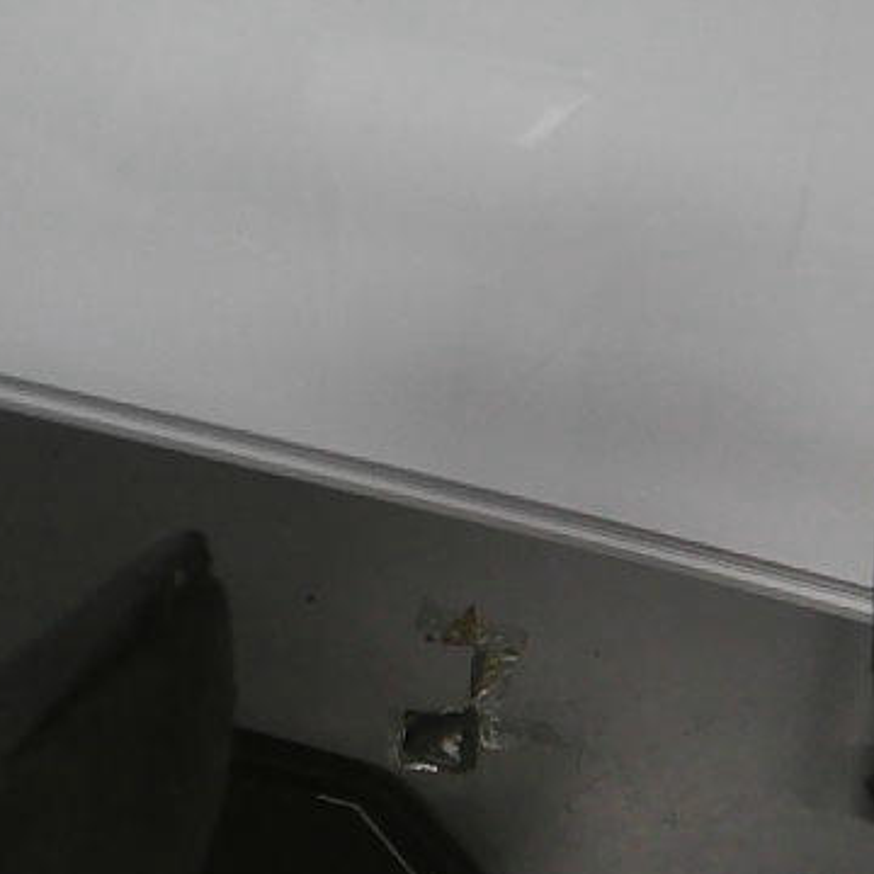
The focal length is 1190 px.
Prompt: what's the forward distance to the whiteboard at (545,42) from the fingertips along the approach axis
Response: About 7.7 inches

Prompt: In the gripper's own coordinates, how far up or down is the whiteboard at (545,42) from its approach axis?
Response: 0.9 inches up

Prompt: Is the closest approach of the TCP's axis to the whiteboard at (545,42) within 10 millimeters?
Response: No

